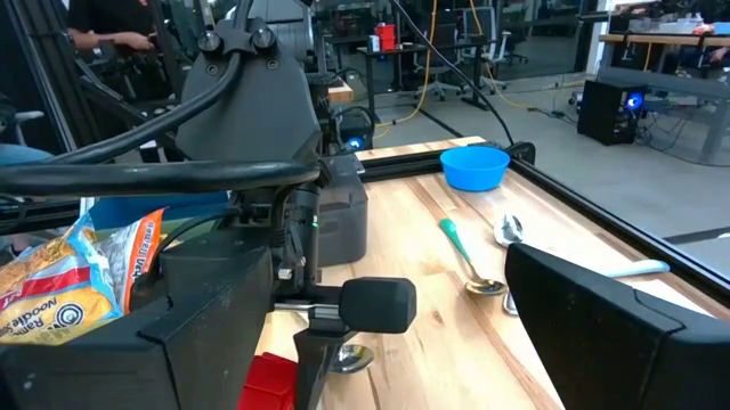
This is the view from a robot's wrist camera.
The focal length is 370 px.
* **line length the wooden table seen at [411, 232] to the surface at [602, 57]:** 3841 millimetres.
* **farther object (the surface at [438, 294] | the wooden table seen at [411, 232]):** The wooden table seen at [411, 232].
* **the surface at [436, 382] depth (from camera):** 318 millimetres.
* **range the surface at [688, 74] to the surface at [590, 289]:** 3775 millimetres.
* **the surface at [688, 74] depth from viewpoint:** 2798 millimetres.
